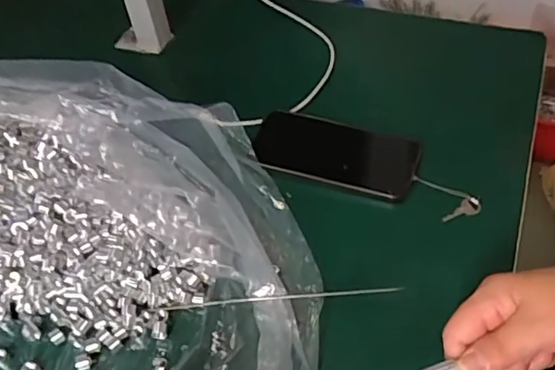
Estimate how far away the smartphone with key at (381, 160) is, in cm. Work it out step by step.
Edge pixels: (255, 136), (481, 205)
Physical span ≈ 22.9 cm
Span in pixels = √((481 - 255)² + (205 - 136)²) = 236 px
Focal length ≈ 540 px
Distance = focal length × physical span / span in pixels = 540 × 22.9 / 236 = 52.4 cm
